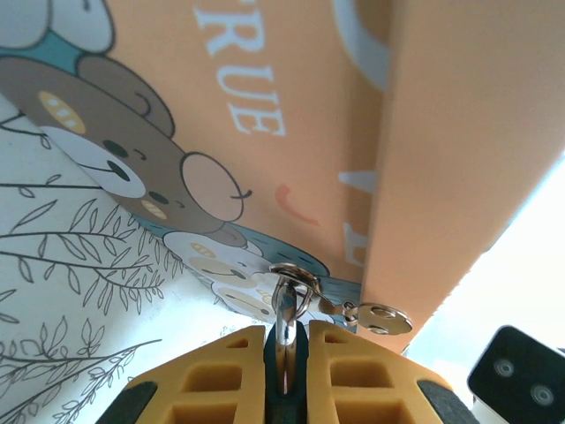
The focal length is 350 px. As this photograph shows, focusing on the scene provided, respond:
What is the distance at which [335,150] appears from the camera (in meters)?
0.041

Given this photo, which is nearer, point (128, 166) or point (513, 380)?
point (128, 166)

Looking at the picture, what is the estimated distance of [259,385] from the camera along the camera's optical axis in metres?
0.064

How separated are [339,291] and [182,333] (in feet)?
0.231

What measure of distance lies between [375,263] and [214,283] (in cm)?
7.5

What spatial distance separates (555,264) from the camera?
687 mm

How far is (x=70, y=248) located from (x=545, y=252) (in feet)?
2.797

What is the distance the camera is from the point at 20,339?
66mm

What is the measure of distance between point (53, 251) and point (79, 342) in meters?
0.025

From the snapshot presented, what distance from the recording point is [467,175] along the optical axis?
0.121 ft

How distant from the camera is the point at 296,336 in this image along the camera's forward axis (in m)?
0.080

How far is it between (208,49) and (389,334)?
0.077 meters

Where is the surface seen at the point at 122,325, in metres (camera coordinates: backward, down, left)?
(-0.092, 0.030, 0.042)

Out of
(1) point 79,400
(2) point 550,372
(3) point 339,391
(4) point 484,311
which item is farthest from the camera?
(4) point 484,311

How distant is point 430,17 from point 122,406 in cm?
6.7

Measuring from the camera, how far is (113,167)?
65 mm

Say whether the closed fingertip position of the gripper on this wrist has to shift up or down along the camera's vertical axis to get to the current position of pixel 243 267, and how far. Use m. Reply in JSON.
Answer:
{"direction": "up", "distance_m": 0.020}

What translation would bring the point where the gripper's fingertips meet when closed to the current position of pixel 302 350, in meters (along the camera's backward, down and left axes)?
(0.016, -0.004, -0.003)

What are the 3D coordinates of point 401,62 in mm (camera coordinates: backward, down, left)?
(-30, -13, -11)

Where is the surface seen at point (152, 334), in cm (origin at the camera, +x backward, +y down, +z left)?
(-10.6, 3.8, 3.9)

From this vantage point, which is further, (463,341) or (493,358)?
(463,341)

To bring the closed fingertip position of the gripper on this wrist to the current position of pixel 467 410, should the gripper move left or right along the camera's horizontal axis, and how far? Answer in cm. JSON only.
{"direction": "right", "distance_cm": 2.8}

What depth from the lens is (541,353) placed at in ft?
0.542

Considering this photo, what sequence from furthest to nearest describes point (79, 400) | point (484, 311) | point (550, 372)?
point (484, 311)
point (550, 372)
point (79, 400)

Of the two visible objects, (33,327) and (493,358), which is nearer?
(33,327)

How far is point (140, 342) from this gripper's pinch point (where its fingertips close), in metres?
0.043

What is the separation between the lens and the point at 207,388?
0.238 feet
